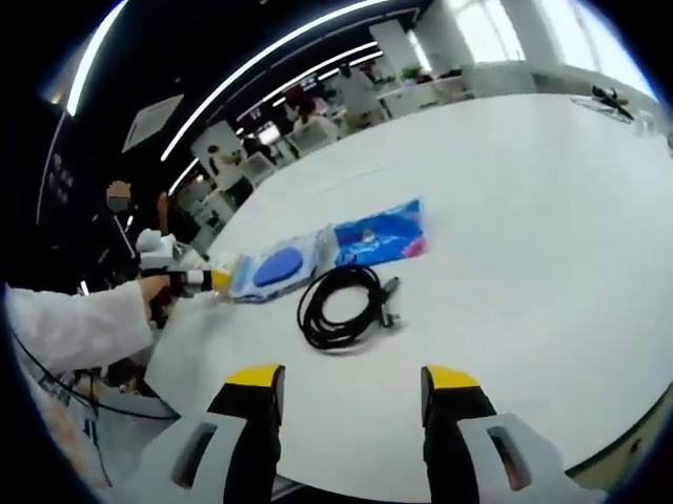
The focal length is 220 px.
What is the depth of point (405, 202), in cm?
34.8
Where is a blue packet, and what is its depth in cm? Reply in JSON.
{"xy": [384, 236], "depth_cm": 29.7}
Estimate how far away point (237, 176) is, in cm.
285.8
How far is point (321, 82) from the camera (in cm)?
244.0
